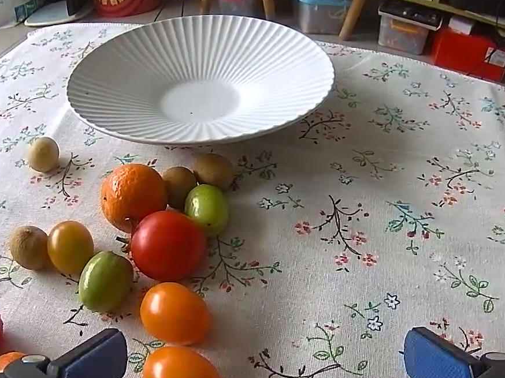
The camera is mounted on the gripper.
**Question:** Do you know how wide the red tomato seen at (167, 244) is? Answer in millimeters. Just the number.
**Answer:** 39

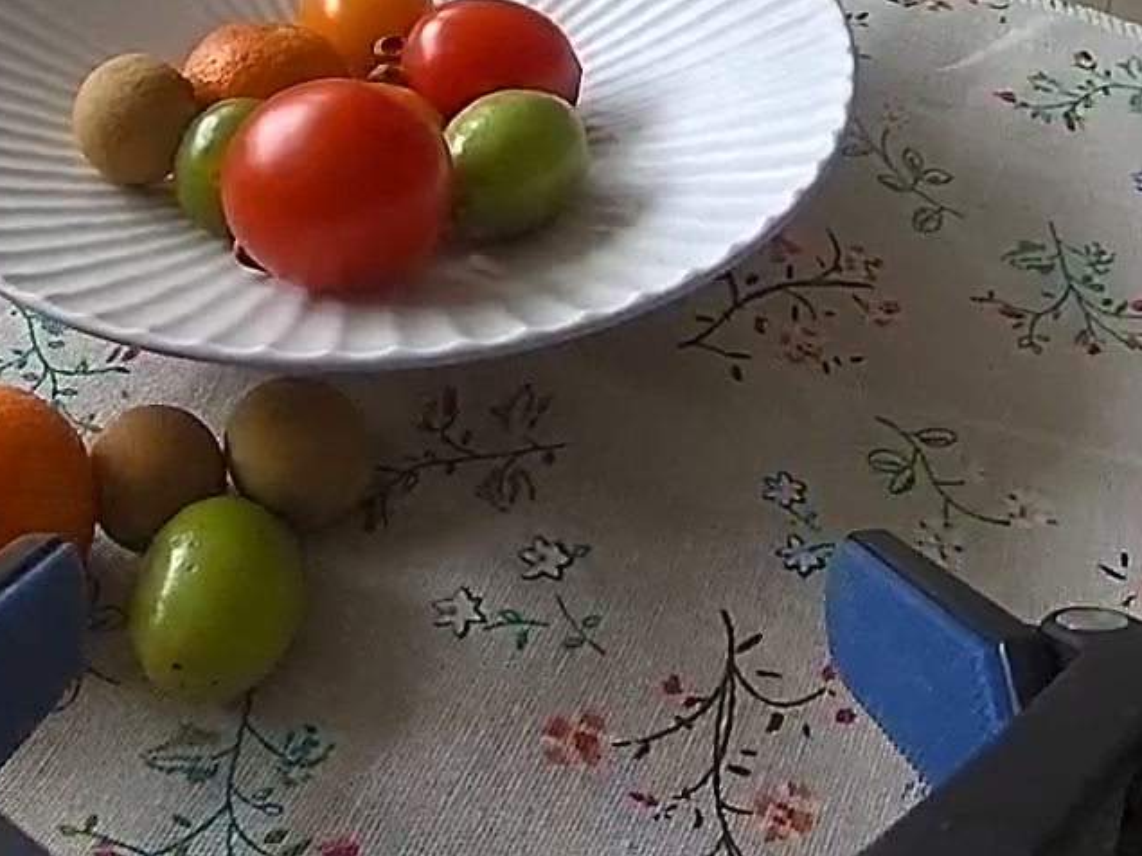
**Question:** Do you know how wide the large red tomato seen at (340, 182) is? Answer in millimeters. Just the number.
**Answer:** 40

